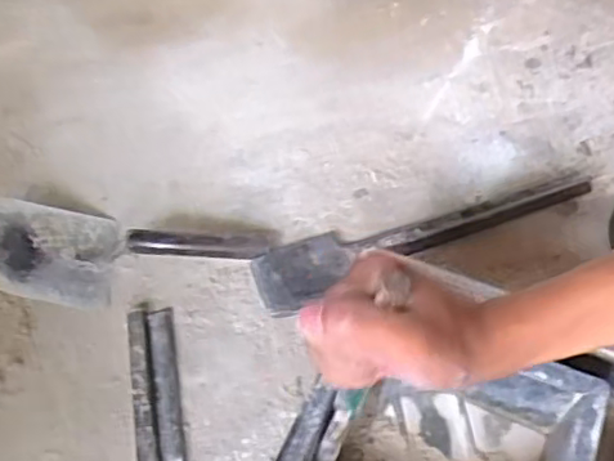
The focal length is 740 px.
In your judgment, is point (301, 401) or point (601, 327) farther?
point (301, 401)

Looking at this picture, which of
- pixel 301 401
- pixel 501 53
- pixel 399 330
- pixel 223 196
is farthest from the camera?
pixel 501 53

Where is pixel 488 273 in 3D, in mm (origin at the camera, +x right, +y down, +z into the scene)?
(172, 41, 704)

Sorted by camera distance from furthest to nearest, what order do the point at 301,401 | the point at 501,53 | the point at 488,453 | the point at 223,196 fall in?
the point at 501,53 → the point at 223,196 → the point at 301,401 → the point at 488,453

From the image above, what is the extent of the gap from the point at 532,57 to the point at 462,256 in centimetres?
29.0

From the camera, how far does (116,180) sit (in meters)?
0.792

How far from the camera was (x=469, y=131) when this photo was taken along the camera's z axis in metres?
0.791

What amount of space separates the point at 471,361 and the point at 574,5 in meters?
0.690

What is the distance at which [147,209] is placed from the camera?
30.35 inches

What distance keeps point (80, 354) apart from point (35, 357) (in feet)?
0.144

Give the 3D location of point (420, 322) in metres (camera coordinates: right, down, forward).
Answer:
(0.055, 0.045, 0.358)

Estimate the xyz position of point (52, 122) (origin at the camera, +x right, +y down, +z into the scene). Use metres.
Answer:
(-0.294, -0.124, 0.845)

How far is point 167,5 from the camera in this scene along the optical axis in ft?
3.038

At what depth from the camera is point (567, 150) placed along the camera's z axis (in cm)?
78.1

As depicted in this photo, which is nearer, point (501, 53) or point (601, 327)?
point (601, 327)

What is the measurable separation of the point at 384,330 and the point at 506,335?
70mm

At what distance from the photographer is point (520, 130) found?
795 mm

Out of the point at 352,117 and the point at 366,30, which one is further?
the point at 366,30

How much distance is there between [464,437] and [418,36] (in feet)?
1.623

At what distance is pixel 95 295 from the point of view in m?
0.713

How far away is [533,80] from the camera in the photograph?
0.832m

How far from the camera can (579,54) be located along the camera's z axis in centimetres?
85.7

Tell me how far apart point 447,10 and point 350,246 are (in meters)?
0.364
